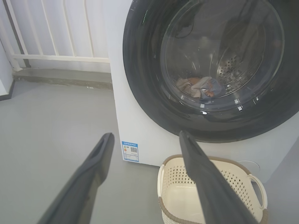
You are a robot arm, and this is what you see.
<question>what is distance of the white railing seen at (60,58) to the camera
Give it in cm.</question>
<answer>134.2 centimeters</answer>
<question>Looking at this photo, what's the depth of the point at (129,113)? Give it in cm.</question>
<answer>58.9 centimeters</answer>
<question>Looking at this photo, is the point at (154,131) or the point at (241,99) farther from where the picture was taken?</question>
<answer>the point at (154,131)</answer>
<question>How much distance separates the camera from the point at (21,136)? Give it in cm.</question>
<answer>76.3 centimeters</answer>
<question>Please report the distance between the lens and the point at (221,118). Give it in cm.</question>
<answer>47.7 centimeters</answer>
